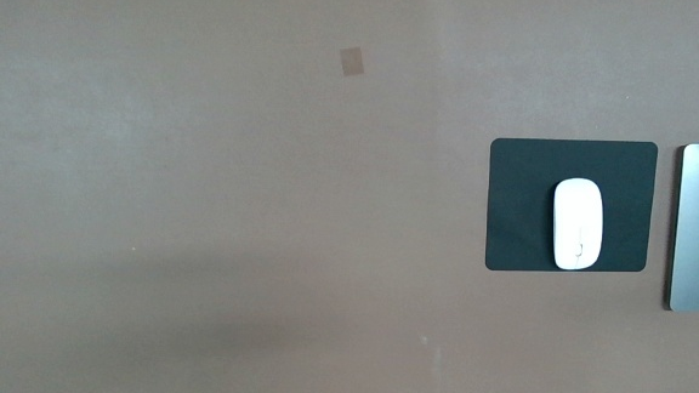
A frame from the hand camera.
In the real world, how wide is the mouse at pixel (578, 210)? roughly 5.9 cm
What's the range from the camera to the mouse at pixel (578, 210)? Maybe 56.4 cm.
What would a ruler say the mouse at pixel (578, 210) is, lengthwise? About 11.2 cm, I think.
